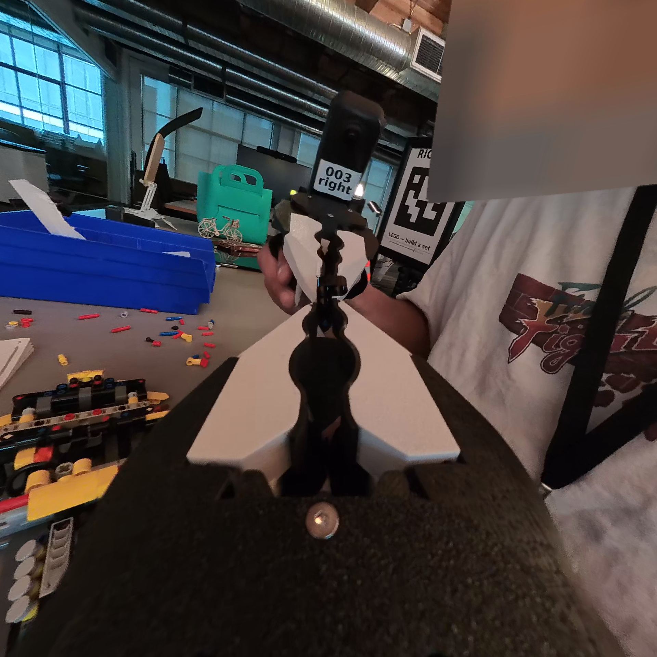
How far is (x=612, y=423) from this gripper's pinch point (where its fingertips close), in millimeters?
208

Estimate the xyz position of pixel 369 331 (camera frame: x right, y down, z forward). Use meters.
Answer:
(0.016, 0.001, 0.108)

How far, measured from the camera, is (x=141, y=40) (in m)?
4.42

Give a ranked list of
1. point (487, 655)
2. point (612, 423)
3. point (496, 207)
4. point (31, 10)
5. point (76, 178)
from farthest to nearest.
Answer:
point (76, 178) > point (31, 10) > point (496, 207) > point (612, 423) > point (487, 655)

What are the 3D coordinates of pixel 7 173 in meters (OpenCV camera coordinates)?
(-4.173, -2.012, 3.582)

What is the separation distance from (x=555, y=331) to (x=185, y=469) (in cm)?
28.5

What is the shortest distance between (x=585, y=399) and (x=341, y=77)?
6018 millimetres

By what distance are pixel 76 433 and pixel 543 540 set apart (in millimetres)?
246

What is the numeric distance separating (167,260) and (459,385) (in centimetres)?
44.2

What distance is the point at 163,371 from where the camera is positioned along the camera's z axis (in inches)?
12.82

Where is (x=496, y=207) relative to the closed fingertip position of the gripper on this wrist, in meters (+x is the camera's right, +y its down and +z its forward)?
(0.192, -0.124, 0.163)

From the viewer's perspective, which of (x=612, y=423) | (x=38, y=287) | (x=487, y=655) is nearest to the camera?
(x=487, y=655)

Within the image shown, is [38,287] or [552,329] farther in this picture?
[38,287]

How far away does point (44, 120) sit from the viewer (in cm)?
496.7

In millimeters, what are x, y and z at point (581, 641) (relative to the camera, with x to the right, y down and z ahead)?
(35, 43, 38)

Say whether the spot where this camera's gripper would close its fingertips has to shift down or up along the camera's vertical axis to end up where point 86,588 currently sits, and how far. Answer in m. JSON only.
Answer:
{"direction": "down", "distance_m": 0.057}

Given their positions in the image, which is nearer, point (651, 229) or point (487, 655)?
point (487, 655)

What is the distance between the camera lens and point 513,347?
0.859ft

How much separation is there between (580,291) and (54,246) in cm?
60.3

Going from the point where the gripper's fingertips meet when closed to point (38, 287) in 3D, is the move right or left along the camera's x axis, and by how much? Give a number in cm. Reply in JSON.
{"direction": "left", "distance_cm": 41.8}

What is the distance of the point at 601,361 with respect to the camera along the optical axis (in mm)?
201

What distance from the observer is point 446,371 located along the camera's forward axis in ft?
1.06

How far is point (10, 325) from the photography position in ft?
1.08

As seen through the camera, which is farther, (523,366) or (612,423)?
(523,366)

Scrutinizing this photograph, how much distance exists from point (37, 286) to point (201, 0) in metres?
5.71

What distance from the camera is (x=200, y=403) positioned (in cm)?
7.7

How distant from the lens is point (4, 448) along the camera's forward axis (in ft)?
0.54
